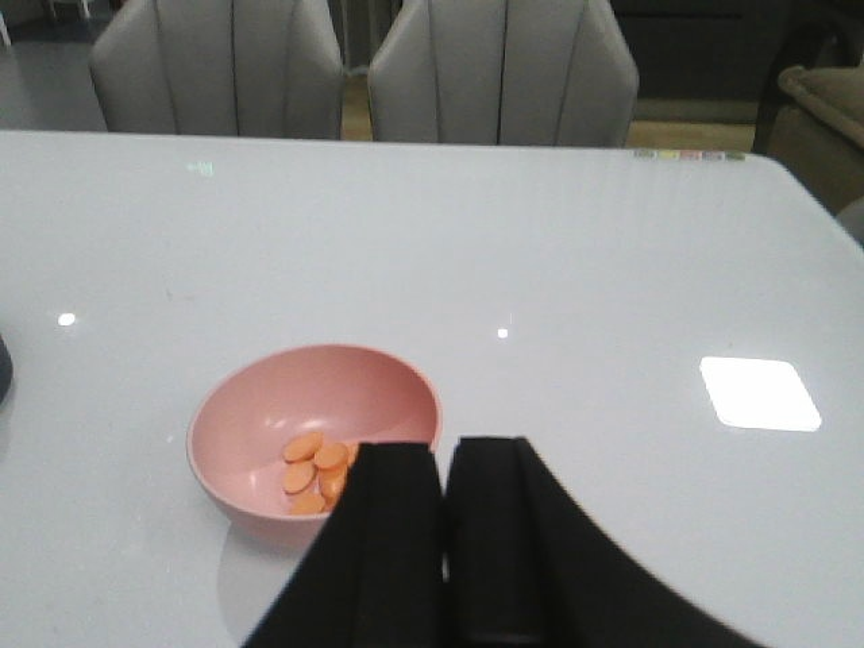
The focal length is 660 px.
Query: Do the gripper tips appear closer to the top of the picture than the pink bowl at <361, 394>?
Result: No.
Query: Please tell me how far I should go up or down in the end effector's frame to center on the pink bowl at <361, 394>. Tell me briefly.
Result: Move the gripper 13.1 centimetres down.
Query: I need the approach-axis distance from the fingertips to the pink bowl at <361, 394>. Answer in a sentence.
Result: Counting only the direction the gripper points, the pink bowl at <361, 394> is ahead of the jaw tips by 28.2 centimetres.
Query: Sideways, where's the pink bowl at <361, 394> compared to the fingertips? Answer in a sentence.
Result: The arm's lateral step to align the jaws with the pink bowl at <361, 394> is 4.8 centimetres left.
